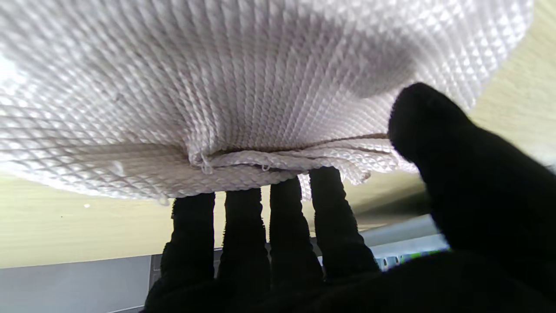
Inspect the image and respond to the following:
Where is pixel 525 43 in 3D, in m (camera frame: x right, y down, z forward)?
(0.098, -0.045, 0.092)

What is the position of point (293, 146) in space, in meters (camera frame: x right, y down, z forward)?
(0.007, -0.004, 0.123)

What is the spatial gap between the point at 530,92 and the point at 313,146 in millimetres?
120

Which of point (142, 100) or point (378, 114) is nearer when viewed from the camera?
point (142, 100)

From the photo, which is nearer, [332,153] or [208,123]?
[208,123]

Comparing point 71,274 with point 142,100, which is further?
point 71,274

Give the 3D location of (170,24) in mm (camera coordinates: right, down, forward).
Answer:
(-30, -35, 64)

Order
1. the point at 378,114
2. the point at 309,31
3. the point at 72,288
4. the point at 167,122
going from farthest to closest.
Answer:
1. the point at 72,288
2. the point at 378,114
3. the point at 167,122
4. the point at 309,31

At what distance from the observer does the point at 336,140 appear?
4.97 inches

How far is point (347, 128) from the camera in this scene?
11.9cm

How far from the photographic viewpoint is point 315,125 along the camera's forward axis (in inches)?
4.44

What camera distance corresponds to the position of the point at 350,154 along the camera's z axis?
0.429 feet

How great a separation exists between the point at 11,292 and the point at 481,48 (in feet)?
2.229

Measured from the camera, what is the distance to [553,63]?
0.351 ft

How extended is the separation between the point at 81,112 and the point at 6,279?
1.832 feet

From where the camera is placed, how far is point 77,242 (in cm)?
24.8

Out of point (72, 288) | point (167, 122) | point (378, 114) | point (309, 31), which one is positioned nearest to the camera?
point (309, 31)

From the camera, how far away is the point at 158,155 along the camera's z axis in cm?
10.3

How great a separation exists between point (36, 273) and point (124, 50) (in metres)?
0.577

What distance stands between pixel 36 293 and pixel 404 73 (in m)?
0.640

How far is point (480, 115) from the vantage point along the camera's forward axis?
5.47 inches

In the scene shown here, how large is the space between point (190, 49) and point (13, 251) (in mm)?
331

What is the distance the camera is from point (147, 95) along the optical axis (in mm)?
81
